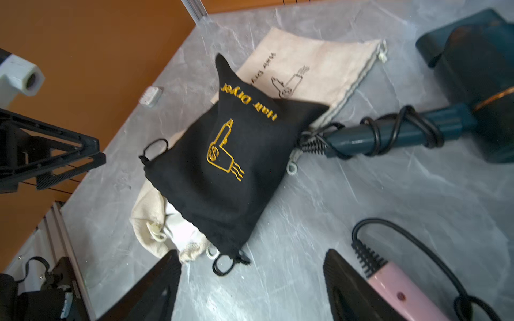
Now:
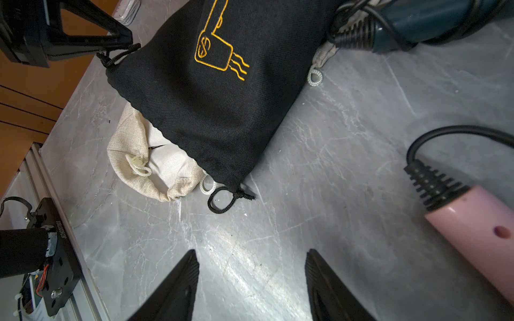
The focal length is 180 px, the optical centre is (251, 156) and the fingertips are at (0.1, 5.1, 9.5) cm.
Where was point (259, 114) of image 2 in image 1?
[251, 203]
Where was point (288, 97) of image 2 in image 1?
[272, 187]
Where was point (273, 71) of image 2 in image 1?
[260, 176]
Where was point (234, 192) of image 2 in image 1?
[233, 258]
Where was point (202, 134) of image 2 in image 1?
[211, 218]
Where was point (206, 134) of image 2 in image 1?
[214, 217]
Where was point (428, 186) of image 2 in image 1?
[365, 259]
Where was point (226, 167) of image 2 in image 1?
[227, 240]
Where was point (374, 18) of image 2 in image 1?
[323, 142]
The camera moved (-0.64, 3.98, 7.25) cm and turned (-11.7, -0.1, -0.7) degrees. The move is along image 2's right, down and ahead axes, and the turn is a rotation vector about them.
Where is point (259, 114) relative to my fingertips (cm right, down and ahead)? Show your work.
In image 1: (251, 203)
Lens distortion: small, but non-square pixels can throw off triangulation
Depth by eye ≈ 14.6 cm
Right of the camera ≈ 0.6 cm
Down from the camera ≈ -3.2 cm
From the fingertips = (right, down, depth) - fingertips = (0.6, -3.2, 14.6) - (0.1, 5.1, 9.5) = (0.5, -8.3, 5.1) cm
If I closed now, would that point be between the fingertips? no
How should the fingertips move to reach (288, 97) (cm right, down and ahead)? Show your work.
In image 1: (272, 187)
Lens distortion: small, but non-square pixels can throw off triangulation
Depth by eye ≈ 16.5 cm
Right of the camera ≈ 3.4 cm
Down from the camera ≈ -5.1 cm
From the fingertips = (right, down, depth) - fingertips = (3.4, -5.1, 16.5) - (0.1, 5.1, 9.5) = (3.3, -10.2, 7.0) cm
If I closed now, would that point be between the fingertips? no
